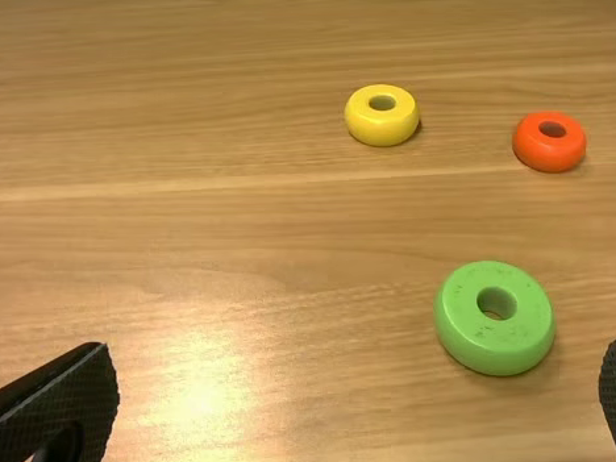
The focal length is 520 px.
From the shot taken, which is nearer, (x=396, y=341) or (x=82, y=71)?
(x=396, y=341)

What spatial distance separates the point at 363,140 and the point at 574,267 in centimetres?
14.6

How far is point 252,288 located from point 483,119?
0.653 feet

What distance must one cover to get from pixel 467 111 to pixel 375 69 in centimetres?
8.4

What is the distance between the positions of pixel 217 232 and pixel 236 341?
0.227 ft

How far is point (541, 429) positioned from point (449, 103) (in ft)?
0.752

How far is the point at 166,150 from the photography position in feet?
1.105

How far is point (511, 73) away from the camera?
1.242 ft

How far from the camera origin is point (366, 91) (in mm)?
336

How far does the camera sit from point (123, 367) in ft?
0.776

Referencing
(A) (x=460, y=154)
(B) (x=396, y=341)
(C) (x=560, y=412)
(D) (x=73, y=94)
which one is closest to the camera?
(C) (x=560, y=412)

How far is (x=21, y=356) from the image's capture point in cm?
24.4

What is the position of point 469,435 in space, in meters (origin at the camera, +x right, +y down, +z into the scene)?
(0.064, 0.081, 0.204)

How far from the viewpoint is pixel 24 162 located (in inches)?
13.29

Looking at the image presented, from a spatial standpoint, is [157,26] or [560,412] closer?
[560,412]

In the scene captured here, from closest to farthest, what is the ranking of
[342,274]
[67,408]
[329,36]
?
1. [67,408]
2. [342,274]
3. [329,36]

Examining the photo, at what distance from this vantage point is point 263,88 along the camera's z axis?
14.99 inches

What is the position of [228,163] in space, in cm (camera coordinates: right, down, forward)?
(-4.9, -4.2, 32.5)

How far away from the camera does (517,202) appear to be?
288 mm

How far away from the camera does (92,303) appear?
261 millimetres

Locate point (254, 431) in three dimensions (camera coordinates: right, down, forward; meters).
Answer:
(-0.021, 0.080, 0.213)

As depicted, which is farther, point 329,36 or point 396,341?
point 329,36

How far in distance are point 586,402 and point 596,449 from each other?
0.062 ft
